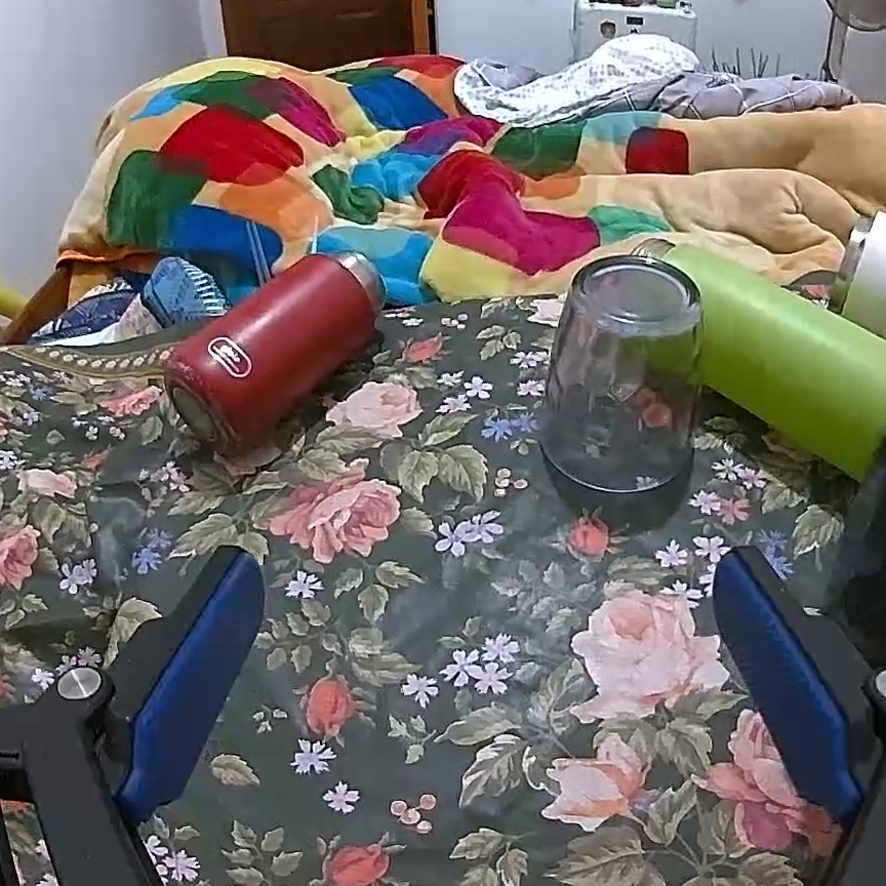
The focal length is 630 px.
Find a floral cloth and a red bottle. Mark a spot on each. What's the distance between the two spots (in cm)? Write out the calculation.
Floral cloth: pixel (489, 776), depth ≈ 18.1 cm
Red bottle: pixel (256, 360), depth ≈ 27.8 cm
Gap across the image ≈ 17.8 cm
Depth gap = 27.8 − 18.1 = 9.7 cm
Straight-line distance = √(gap across the image² + depth gap²) = √(17.8² + 9.7²) = 20.3 cm
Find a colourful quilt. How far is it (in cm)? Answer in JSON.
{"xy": [244, 166], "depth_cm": 63.8}
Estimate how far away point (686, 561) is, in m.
0.242
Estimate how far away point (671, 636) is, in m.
0.217
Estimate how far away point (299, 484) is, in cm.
28.3
